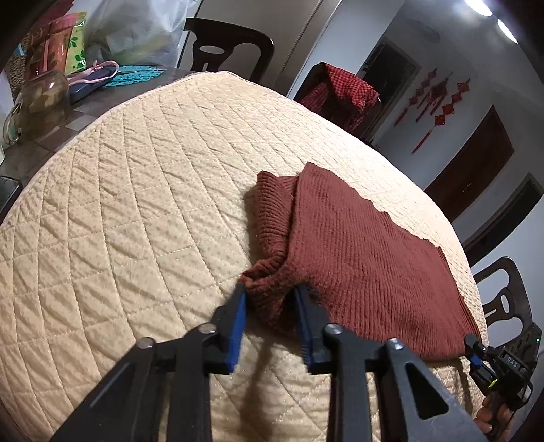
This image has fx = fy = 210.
distance from camera to the rust-red knit garment @ 357,245?
=> 17 cm
Which of the cream quilted cover @ 135,190 and the red checked cloth @ 343,91 is the camera farther from?
=> the red checked cloth
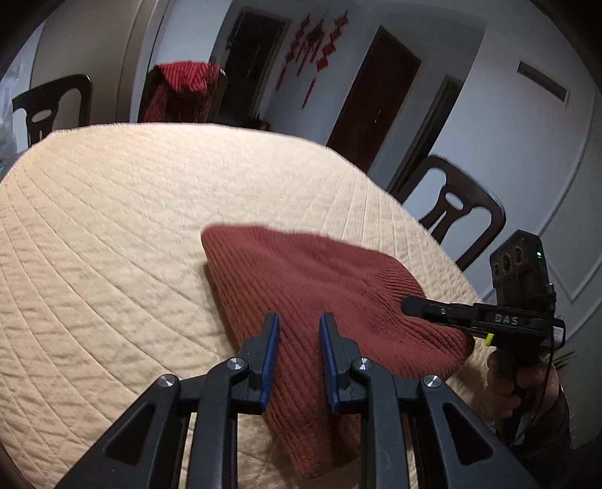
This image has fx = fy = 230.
distance from camera to the cream quilted cover @ 112,233?
=> 18 cm
Which of the spot at 306,120 and the red striped cloth @ 180,90 is the camera farther from?
=> the spot at 306,120
